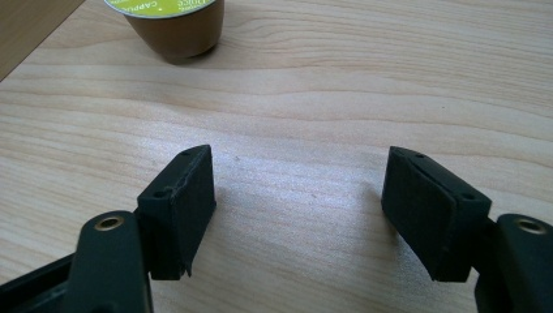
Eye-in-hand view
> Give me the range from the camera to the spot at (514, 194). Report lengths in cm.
10.8
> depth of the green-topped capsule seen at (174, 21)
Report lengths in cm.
10.8
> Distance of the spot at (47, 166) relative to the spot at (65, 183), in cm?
1.2
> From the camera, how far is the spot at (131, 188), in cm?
10.9
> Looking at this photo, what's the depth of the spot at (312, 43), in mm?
148
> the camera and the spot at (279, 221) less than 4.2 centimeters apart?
nope
